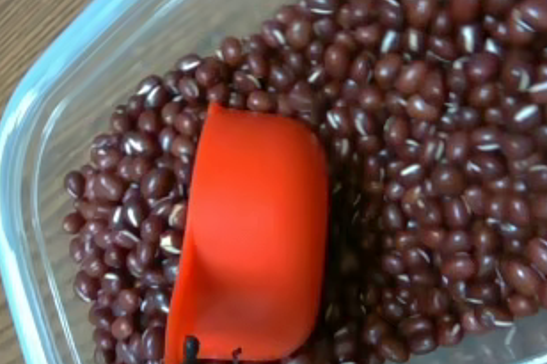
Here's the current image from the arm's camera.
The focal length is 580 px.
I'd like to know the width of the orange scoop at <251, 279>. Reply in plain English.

Looks like 3.0 centimetres.

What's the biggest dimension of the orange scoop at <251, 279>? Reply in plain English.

Maybe 5.2 centimetres.

